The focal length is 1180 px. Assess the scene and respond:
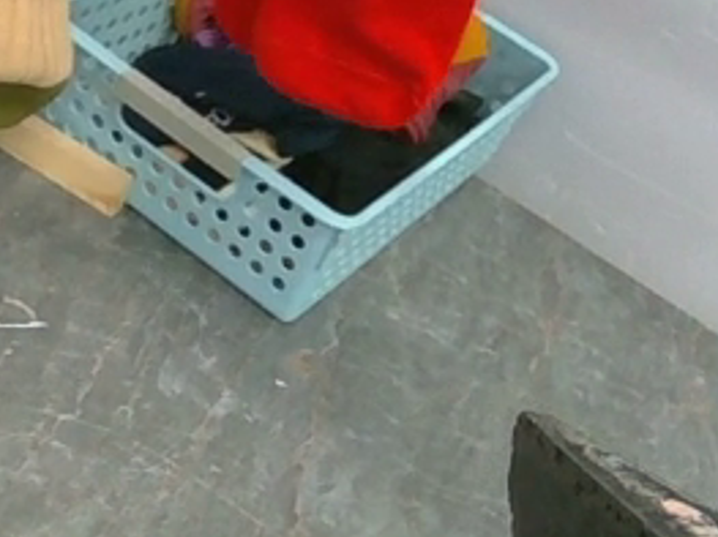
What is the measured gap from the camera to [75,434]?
520 mm

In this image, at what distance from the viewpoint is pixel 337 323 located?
0.652m

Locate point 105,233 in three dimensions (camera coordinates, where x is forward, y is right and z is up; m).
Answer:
(0.628, -0.138, 0.019)

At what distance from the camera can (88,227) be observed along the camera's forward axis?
24.59 inches

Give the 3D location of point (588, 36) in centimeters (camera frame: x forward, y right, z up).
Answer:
(79.3, 14.4, 14.9)

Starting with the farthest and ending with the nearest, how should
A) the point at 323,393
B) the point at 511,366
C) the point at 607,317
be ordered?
the point at 607,317
the point at 511,366
the point at 323,393

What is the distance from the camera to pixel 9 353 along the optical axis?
54.0cm

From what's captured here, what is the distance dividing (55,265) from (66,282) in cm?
1.3

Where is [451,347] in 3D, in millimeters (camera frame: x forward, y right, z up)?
(676, 49, -45)

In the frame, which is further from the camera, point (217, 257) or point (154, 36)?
point (154, 36)

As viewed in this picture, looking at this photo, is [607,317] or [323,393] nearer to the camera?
[323,393]

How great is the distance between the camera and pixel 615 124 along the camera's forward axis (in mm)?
811

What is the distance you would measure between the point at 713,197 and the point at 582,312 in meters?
0.127

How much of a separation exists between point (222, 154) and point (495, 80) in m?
0.280

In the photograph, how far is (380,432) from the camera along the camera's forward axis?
60.3 centimetres

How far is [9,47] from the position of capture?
50.8 cm

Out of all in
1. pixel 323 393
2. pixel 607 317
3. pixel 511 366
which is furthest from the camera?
pixel 607 317

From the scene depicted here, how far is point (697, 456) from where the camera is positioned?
0.693m

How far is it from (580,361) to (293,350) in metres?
0.188

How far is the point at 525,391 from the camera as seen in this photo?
675 millimetres

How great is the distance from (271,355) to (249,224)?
0.225 feet

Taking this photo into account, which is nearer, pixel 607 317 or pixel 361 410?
pixel 361 410

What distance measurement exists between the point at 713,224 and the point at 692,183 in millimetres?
31
